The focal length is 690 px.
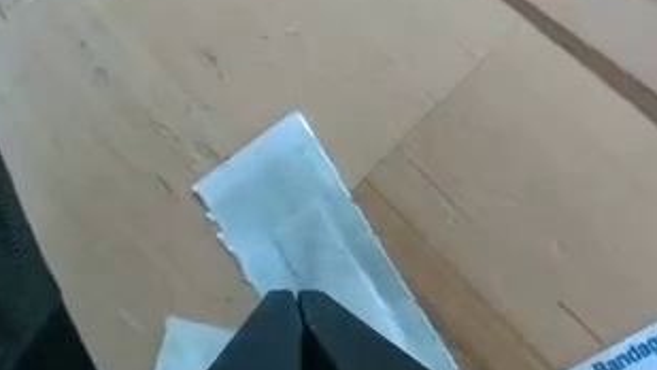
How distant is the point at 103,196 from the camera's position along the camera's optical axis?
0.393ft

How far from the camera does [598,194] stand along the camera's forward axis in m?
0.100

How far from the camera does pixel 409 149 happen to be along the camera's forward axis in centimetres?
10.7

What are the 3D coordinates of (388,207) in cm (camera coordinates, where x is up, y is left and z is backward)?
(-0.3, -0.9, -10.7)

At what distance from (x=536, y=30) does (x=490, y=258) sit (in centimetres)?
3.3

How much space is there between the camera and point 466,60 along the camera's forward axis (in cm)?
10.7

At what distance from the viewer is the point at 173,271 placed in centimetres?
11.5

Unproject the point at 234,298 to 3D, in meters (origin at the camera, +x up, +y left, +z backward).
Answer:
(-0.018, 0.015, -0.111)

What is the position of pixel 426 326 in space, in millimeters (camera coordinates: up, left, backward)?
(-21, -14, -103)

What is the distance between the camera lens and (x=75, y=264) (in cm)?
12.0

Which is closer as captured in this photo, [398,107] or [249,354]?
[249,354]

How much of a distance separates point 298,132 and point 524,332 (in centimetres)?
4.5

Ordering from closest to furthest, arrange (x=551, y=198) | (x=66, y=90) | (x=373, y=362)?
(x=373, y=362)
(x=551, y=198)
(x=66, y=90)

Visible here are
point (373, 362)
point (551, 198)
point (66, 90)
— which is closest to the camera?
point (373, 362)

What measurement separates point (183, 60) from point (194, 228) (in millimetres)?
29

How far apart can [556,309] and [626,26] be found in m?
0.040

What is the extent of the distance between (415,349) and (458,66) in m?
0.042

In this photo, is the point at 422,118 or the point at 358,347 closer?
the point at 358,347

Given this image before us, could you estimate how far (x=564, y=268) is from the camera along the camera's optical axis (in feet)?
0.328

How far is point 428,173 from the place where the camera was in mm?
106

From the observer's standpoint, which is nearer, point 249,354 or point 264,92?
point 249,354

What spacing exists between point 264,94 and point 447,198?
0.034 meters

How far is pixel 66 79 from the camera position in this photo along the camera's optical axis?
0.407 feet
